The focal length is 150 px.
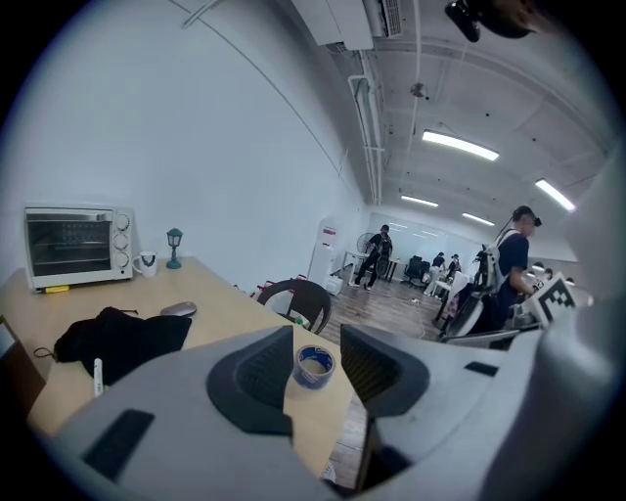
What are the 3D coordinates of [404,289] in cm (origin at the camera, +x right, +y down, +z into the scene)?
(265.9, 115.2, 396.8)

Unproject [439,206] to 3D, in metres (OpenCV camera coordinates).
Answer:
(4.474, -1.590, 4.295)

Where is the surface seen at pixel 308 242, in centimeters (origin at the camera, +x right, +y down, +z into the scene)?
(-10.2, -12.4, 208.8)

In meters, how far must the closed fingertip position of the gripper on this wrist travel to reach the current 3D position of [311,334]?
0.374

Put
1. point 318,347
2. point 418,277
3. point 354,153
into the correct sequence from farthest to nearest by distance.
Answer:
1. point 418,277
2. point 354,153
3. point 318,347

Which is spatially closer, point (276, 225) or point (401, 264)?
point (276, 225)

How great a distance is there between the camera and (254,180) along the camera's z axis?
1.009 meters

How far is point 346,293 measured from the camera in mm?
2862

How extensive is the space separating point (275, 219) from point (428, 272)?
5.175m

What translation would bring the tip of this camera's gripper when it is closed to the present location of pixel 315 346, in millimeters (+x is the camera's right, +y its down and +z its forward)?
(-9, 180, 210)

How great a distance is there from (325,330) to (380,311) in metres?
1.267

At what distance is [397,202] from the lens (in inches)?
187.05

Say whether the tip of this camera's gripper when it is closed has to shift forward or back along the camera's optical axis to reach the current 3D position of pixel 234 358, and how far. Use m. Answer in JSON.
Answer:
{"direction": "back", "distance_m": 0.053}

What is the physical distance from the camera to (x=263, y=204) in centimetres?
116.6

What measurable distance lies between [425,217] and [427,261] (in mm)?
1574

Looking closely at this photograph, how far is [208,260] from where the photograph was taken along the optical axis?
33.04 inches

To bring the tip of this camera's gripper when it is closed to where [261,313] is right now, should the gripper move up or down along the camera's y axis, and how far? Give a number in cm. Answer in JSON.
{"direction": "down", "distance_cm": 15.9}

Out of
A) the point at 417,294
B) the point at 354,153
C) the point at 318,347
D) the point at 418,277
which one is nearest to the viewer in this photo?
the point at 318,347

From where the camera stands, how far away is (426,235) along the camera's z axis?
14.762 feet

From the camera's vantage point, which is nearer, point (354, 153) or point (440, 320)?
point (440, 320)

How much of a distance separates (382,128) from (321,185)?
1.636 m

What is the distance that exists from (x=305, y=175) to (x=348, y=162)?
1668mm

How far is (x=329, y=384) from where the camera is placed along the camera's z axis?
263 millimetres

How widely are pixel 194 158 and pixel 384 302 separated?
336.8cm

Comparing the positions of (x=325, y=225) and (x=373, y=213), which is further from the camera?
(x=373, y=213)

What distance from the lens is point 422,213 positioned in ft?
14.835

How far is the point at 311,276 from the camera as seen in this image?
2.365 metres
